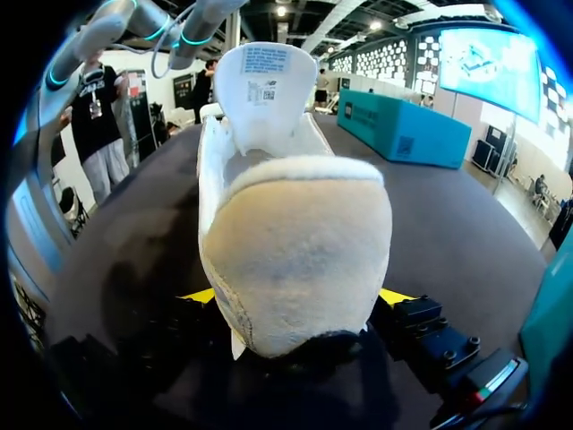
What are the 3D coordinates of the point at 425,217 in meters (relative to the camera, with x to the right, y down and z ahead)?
(0.176, -0.004, 0.220)

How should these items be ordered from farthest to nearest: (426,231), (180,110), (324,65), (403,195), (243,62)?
(324,65)
(180,110)
(403,195)
(426,231)
(243,62)

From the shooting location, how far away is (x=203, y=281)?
0.14 metres

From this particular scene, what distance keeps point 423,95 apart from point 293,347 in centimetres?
740.7

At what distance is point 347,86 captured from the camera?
499.5cm

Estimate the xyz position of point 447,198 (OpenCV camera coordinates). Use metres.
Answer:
(0.269, -0.040, 0.264)

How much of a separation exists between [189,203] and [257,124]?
6.31 inches

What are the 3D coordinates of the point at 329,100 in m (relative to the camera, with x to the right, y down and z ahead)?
(0.827, -3.315, 4.433)

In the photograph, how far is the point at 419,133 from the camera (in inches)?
12.70

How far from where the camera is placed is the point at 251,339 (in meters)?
0.06

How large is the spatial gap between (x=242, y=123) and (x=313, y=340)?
6.02 inches

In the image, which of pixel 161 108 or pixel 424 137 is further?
pixel 161 108

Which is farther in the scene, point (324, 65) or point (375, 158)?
point (324, 65)

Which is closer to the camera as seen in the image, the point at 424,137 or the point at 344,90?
the point at 424,137

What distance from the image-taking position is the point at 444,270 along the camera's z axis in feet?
0.50

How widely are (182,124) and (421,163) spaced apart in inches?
171.58

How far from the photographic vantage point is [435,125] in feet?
1.02

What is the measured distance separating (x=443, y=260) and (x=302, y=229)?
0.662ft

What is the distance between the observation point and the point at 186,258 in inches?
6.34

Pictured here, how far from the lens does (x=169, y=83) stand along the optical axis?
2829mm

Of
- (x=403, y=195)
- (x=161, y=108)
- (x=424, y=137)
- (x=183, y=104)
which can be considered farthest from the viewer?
(x=183, y=104)

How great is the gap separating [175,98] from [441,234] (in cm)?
543.6

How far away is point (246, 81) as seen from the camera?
10.7 centimetres
